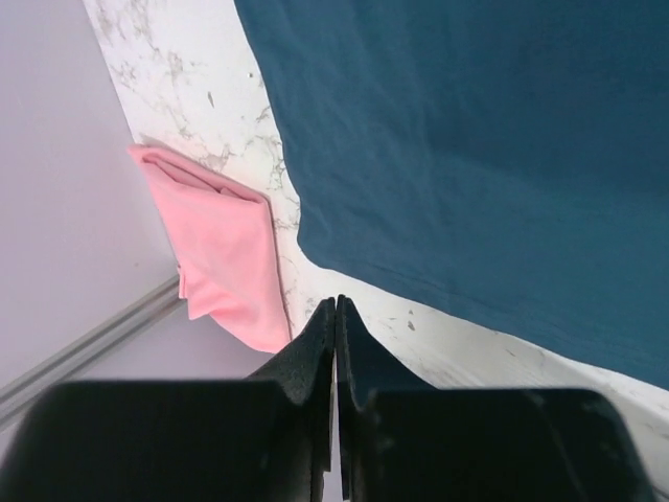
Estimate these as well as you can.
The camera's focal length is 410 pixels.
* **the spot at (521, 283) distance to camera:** 0.219 m
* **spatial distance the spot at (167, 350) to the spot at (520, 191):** 0.500 m
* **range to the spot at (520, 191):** 0.193 m
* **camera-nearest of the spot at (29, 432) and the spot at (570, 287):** the spot at (29, 432)
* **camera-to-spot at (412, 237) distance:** 0.254 m
